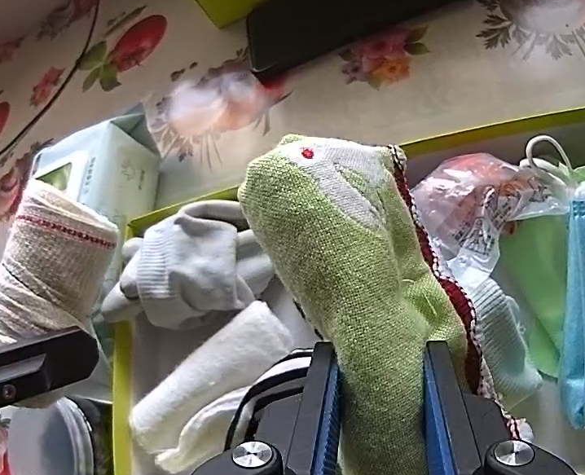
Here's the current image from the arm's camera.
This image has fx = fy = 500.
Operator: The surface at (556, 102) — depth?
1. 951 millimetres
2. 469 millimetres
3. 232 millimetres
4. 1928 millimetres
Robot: 3. 232 millimetres
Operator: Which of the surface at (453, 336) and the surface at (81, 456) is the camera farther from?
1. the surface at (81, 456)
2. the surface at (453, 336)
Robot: 1. the surface at (81, 456)
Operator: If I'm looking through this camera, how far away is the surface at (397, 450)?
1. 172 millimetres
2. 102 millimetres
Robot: 2. 102 millimetres
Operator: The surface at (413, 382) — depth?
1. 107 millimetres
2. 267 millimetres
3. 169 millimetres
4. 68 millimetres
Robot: 1. 107 millimetres
